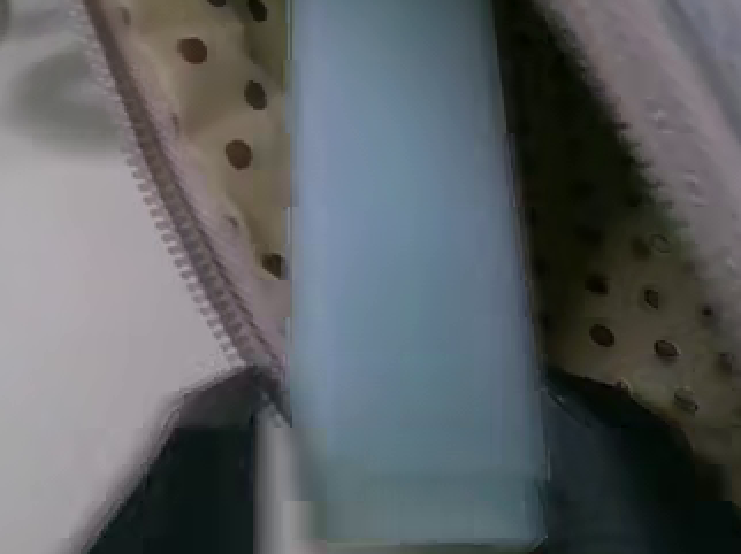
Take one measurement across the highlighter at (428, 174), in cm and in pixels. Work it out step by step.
True span ≈ 2.3 cm
Endpoints: (291, 187), (511, 167)
Span in pixels = √((511 − 291)² + (187 − 167)²) = 221 px
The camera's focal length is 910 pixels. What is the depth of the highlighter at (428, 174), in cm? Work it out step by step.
Depth = focal length × true span / span in pixels = 910 × 2.3 / 221 = 9.5 cm
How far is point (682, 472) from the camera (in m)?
0.07
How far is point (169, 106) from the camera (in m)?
0.10
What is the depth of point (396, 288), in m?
0.09
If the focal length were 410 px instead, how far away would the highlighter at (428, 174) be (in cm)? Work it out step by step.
Depth = focal length × true span / span in pixels = 410 × 2.3 / 221 = 4.3 cm
